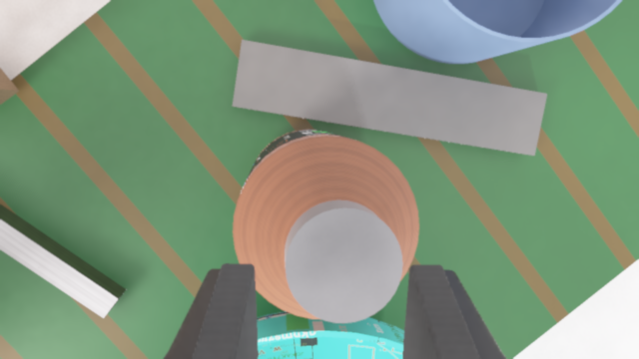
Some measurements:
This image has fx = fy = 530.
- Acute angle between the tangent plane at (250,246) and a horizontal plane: 58 degrees
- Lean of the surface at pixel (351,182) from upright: 32 degrees
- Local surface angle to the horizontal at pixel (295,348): 37 degrees
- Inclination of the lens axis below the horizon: 82 degrees
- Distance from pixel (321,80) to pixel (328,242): 146 millimeters
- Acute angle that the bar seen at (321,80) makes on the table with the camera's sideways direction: 9 degrees
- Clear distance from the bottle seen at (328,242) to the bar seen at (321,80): 5 millimeters
